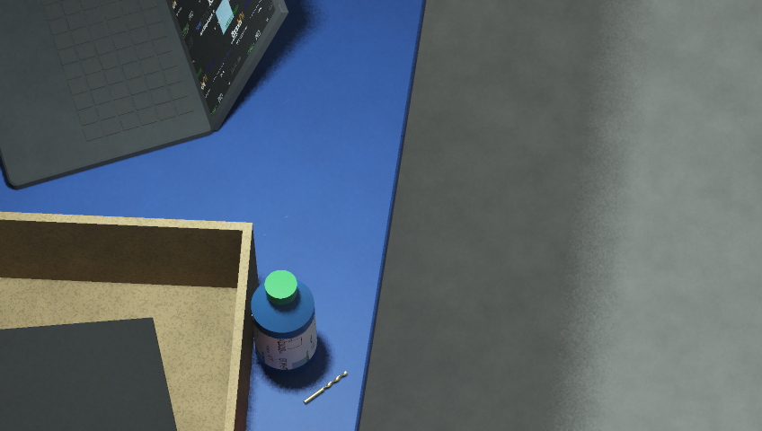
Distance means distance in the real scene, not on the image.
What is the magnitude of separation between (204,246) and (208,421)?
0.167 metres

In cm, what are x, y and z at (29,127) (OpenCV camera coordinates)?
(-35.3, -8.8, 312.0)

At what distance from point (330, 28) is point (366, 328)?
1.146 ft

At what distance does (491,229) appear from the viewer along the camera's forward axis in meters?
4.065

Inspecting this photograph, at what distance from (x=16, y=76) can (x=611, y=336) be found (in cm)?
110.8

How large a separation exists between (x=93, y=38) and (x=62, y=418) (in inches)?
18.58

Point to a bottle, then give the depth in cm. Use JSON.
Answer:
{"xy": [284, 324], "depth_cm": 290.8}

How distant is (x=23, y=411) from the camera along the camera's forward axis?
287.3 centimetres

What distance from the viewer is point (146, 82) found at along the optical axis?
3.145 meters

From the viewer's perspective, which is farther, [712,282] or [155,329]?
[712,282]

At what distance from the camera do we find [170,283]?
3036 mm

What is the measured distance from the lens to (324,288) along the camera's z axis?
3038mm

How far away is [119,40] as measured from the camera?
10.396 feet

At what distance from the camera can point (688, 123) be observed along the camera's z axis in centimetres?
414.1

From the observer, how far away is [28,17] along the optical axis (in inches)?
125.41

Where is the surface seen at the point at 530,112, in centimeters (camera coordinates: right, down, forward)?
(20.0, -13.8, 415.3)

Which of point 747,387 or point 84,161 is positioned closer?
point 84,161

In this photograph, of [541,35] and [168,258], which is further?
[541,35]
